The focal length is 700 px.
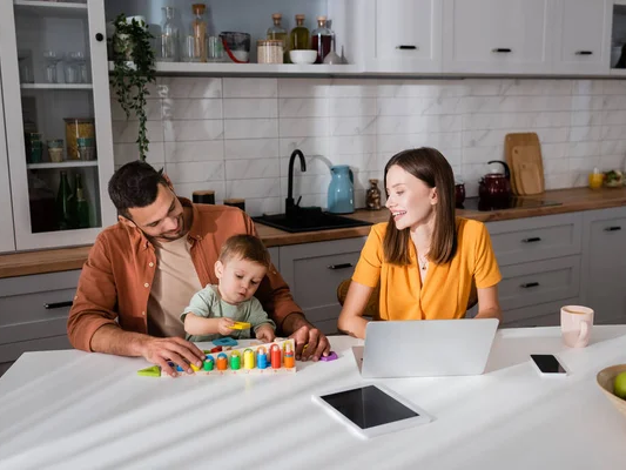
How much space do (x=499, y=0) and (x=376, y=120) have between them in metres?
0.91

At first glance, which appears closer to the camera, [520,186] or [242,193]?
[242,193]

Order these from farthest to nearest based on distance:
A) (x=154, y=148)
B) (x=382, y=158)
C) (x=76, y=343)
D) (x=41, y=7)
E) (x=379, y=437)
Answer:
1. (x=382, y=158)
2. (x=154, y=148)
3. (x=41, y=7)
4. (x=76, y=343)
5. (x=379, y=437)

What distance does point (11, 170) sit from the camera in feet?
9.06

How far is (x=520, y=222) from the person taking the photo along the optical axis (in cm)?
372

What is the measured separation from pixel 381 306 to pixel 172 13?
186cm

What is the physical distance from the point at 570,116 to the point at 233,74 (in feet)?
7.90

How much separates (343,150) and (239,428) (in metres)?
2.67

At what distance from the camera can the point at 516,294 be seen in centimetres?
380

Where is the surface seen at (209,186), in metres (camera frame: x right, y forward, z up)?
(-0.52, 3.52, 0.25)

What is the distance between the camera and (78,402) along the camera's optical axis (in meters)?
1.45

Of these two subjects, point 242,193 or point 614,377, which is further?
point 242,193

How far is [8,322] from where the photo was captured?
2.66 meters

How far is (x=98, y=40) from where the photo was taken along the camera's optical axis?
2834 millimetres

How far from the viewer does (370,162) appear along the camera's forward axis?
12.9 ft

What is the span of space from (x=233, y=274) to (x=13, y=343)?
4.31 feet

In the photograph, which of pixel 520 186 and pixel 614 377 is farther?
pixel 520 186

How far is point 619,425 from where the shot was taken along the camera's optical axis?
51.9 inches

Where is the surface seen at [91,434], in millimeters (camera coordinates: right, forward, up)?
(-417, 1303, -374)

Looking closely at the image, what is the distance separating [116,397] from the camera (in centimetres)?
147

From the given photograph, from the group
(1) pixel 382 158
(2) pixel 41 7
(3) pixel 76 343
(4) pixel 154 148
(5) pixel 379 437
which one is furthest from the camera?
(1) pixel 382 158

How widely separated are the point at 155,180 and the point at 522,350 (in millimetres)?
1062

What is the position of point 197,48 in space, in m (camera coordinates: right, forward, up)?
(-0.53, 3.23, 0.86)
